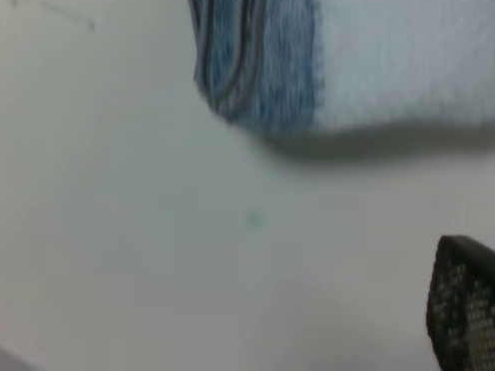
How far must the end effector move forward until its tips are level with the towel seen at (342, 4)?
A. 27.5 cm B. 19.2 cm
B
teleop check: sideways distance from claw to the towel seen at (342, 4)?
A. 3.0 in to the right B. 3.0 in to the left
A
